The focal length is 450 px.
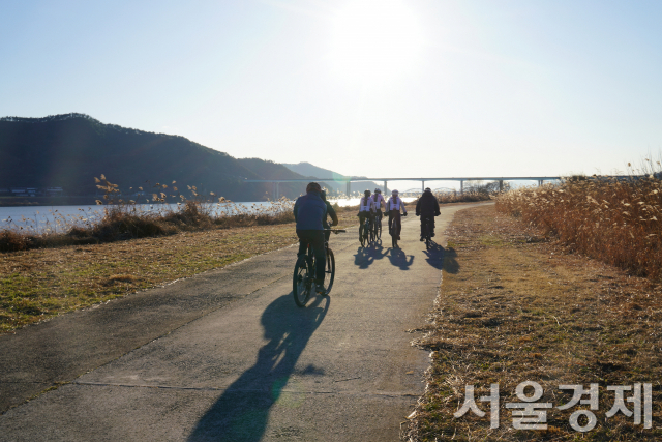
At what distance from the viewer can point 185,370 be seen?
437 centimetres

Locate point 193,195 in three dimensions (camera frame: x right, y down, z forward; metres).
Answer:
(-7.19, -1.36, 23.58)

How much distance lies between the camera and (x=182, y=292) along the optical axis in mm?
8102

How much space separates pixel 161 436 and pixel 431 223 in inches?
492

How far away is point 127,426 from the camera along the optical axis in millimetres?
3246

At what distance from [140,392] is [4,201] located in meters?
93.2

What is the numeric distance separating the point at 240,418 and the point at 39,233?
50.4 feet

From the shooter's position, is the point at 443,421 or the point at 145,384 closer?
the point at 443,421

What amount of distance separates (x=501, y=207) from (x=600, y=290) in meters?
24.6

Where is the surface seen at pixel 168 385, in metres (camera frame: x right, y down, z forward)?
(-1.45, 1.46, 3.99)

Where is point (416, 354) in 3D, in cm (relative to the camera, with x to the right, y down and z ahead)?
(89, 139, 468)

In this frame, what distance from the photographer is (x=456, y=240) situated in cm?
1608

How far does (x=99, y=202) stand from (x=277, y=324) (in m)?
14.4

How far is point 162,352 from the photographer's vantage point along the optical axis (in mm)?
4906

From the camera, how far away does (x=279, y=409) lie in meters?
3.48

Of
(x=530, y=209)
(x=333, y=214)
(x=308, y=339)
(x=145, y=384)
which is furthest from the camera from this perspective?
(x=530, y=209)

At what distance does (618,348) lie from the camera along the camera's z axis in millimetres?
4586

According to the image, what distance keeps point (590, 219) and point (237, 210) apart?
717 inches

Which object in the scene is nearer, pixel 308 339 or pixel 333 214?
pixel 308 339

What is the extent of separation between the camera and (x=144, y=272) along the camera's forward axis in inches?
388

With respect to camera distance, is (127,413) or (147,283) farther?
(147,283)

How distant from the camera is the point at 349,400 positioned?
3635mm

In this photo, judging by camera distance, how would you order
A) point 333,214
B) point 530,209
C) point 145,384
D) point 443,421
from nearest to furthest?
point 443,421 → point 145,384 → point 333,214 → point 530,209
